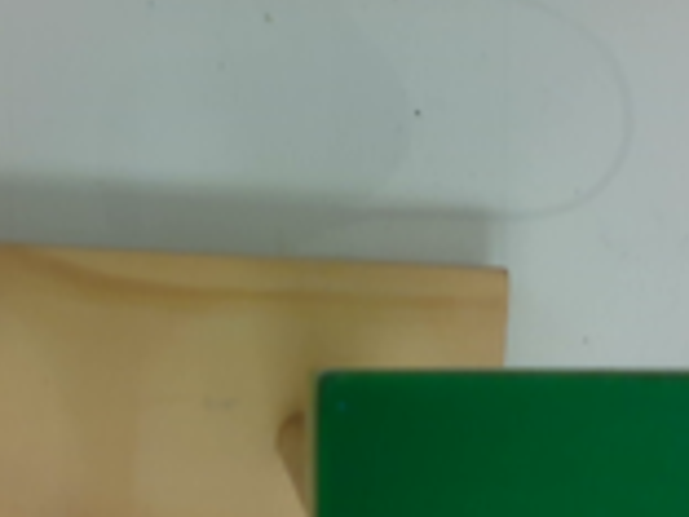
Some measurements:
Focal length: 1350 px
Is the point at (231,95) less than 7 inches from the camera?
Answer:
no
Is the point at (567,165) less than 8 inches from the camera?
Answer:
no
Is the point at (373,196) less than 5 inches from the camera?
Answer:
no
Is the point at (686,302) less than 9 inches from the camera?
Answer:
no
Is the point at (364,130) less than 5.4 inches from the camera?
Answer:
no
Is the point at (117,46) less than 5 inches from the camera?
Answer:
no
